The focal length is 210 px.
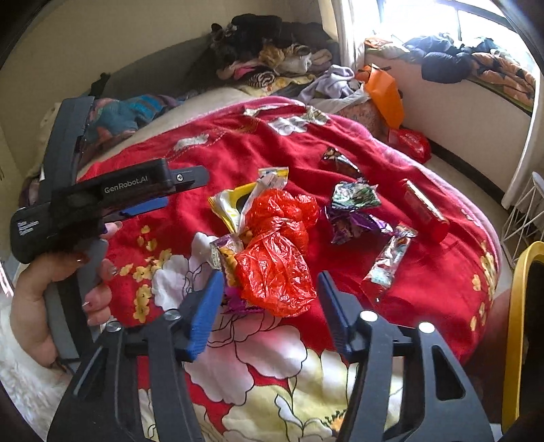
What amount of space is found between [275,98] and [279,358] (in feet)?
2.396

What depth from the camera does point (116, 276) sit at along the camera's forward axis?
21.1cm

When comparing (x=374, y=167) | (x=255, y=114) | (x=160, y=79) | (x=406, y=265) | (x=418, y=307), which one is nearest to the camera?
(x=418, y=307)

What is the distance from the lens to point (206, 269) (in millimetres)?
196

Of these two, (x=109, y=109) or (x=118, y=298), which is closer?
(x=118, y=298)

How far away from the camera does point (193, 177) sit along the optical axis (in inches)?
5.94

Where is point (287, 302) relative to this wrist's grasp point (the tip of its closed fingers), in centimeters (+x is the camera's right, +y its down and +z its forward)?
(1.0, 1.6, 0.3)

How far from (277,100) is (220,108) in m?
0.207

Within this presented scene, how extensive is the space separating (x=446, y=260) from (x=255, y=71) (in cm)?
167.8

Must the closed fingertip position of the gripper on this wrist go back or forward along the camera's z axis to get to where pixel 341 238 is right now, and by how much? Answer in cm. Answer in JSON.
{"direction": "forward", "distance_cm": 7.1}

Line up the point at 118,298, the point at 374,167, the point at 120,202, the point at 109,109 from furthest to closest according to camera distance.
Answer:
the point at 109,109 > the point at 374,167 > the point at 118,298 > the point at 120,202

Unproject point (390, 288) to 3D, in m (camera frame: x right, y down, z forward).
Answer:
(0.103, 0.056, 0.153)

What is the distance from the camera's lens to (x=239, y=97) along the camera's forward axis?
89.7cm

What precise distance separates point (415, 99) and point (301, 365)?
5.447 ft

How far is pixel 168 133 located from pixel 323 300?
707mm

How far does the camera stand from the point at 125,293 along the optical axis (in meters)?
0.191

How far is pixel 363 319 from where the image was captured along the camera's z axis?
6.8cm

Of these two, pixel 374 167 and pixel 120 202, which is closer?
pixel 120 202

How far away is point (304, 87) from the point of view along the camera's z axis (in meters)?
1.357

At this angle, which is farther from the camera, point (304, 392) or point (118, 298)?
point (118, 298)

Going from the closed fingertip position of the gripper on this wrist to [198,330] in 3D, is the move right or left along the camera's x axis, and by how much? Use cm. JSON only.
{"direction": "left", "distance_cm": 2.9}

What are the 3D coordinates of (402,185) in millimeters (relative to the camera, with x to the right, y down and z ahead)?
(170, -49, 229)

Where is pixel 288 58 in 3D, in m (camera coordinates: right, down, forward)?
(0.135, -1.251, 1.218)

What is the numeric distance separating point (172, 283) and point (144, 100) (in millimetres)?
1507

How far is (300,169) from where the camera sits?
278 millimetres

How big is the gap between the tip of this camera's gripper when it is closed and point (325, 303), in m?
0.043

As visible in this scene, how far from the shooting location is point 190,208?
25.4 centimetres
